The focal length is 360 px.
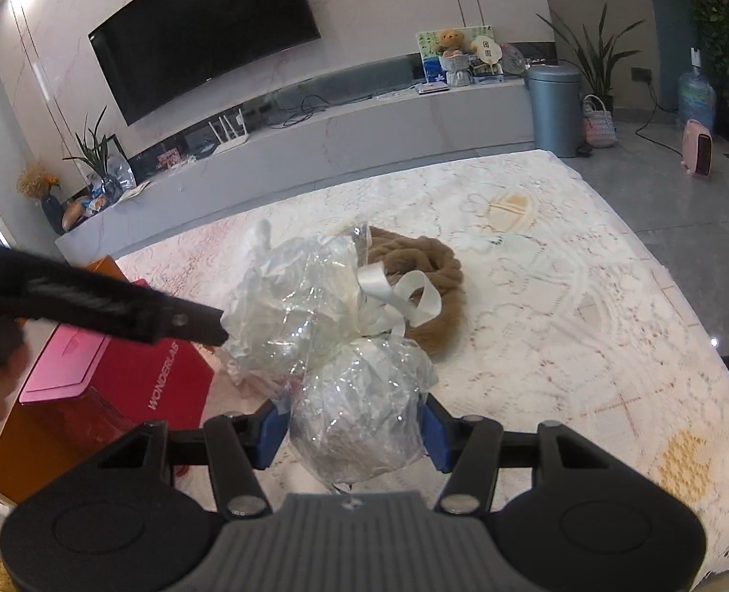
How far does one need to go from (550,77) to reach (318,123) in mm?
1043

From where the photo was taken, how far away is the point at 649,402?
18.7cm

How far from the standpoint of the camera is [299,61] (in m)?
1.54

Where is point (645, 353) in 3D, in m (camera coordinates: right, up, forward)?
(0.216, -0.040, 0.214)

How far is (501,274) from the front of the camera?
12.57 inches

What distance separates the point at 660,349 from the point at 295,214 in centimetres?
48.7

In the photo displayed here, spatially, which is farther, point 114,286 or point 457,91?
point 457,91

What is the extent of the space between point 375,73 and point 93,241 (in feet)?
6.72

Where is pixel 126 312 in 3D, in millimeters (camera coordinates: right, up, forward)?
(-84, -5, 109)

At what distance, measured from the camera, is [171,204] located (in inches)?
70.80

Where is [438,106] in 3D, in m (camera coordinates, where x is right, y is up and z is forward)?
(0.335, 0.855, 1.456)

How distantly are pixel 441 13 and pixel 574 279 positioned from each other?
173.2cm

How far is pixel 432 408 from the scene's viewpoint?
10.9cm

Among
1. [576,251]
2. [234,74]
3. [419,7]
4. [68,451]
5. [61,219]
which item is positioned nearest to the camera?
[68,451]

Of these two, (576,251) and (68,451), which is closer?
(68,451)

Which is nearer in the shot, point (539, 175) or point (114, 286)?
point (114, 286)

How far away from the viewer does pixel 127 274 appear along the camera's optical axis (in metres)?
0.58

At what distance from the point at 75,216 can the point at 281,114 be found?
61.32 inches

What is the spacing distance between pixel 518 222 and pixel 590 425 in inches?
9.63

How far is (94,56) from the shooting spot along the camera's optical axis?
52.76 inches

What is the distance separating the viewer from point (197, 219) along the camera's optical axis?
185.6 cm

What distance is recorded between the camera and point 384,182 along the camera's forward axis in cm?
53.2

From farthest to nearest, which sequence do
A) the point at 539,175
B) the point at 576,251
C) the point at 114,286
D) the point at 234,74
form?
the point at 234,74
the point at 539,175
the point at 576,251
the point at 114,286
